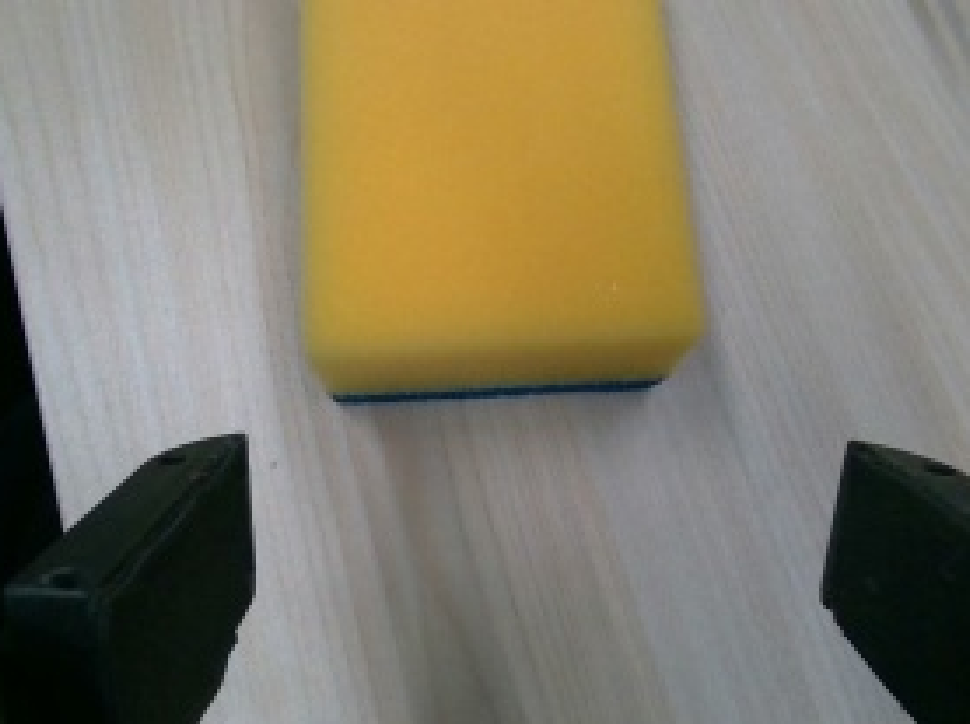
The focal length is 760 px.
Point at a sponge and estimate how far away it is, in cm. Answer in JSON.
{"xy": [499, 194], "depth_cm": 13.5}
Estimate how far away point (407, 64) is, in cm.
14.0
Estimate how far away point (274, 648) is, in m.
0.150
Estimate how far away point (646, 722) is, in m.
0.149
